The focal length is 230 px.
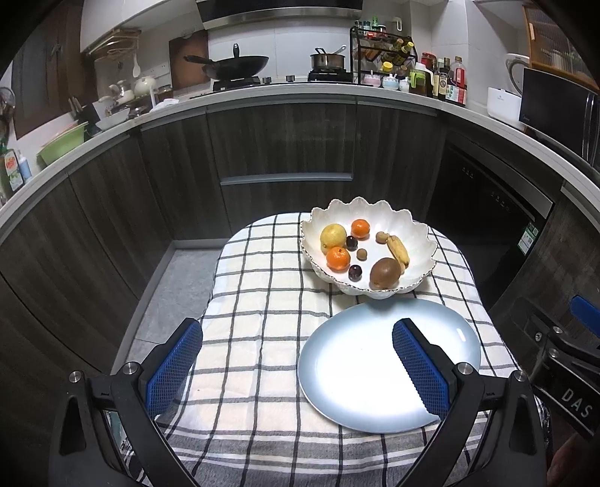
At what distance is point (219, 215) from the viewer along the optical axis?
1.098 metres

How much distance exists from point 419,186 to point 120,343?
1519mm

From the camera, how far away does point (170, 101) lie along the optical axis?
3.060 feet

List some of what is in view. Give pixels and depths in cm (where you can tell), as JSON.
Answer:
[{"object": "wok", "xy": [234, 65], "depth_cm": 74.5}, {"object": "stove", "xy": [263, 79]}, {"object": "pot", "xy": [327, 60], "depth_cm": 78.1}, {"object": "counter", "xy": [300, 93], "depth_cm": 71.1}]

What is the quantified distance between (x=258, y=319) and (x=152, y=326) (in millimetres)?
828

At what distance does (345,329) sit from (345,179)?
76.1 centimetres

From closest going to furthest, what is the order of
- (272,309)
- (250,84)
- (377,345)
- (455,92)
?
(377,345)
(272,309)
(455,92)
(250,84)

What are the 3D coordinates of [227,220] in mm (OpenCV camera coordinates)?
(-353, -172, 1120)

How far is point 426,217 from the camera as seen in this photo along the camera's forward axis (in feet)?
3.369

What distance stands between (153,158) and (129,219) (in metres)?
0.307

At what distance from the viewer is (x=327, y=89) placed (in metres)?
0.683

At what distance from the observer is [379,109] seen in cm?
73.2

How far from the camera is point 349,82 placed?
2.585ft

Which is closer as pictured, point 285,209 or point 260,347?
point 260,347

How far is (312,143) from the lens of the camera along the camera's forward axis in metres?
0.856

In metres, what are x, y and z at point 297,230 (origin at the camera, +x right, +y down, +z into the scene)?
(0.001, -0.059, 0.574)

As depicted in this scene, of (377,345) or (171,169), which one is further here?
(171,169)

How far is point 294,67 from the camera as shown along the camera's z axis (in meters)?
1.028
